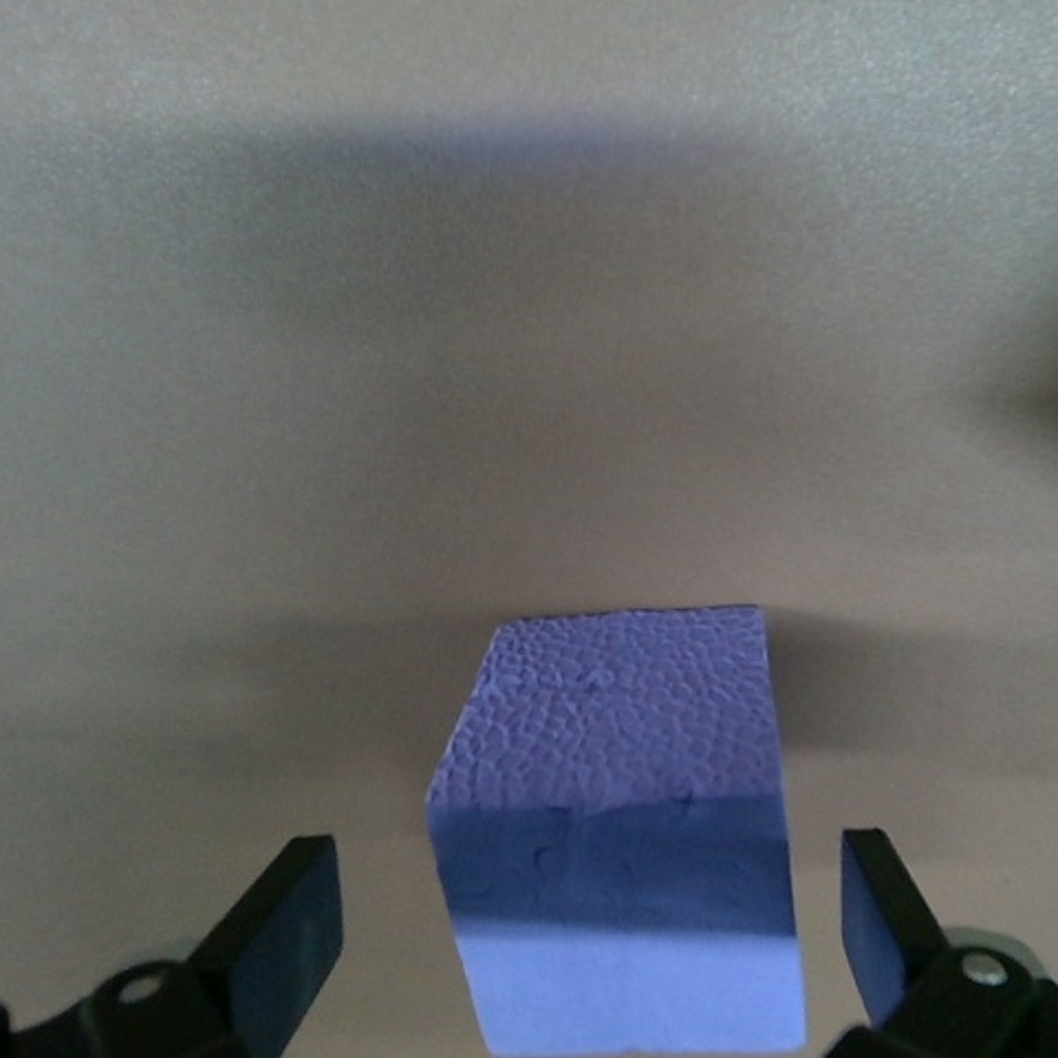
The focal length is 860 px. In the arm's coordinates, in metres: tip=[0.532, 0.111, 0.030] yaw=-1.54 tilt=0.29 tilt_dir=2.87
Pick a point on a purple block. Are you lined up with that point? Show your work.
Purple block: pixel (611, 849)
Going straight down, the gripper lands at: (592, 843)
Offset right in the image: about 0.008 m
Offset up in the image: about 0.024 m
Image right, in the arm's axes = (cos(yaw), sin(yaw)) = (cos(-1.54), sin(-1.54)) = (0.031, -1.000)
Image up, in the arm's axes = (-sin(yaw), cos(yaw)) = (1.000, 0.031)
Move = offset right * image right + offset up * image up = 0.008 * (0.031, -1.000) + 0.024 * (1.000, 0.031) = (0.024, -0.007) m
Goal = tip + move = (0.532, 0.111) + (0.024, -0.007) = (0.556, 0.104) m
Length of the move = sqrt(0.024^2 + (-0.007)^2) = 0.025 m
Lined up (within 0.02 m)? 0.025 >= 0.02, so no
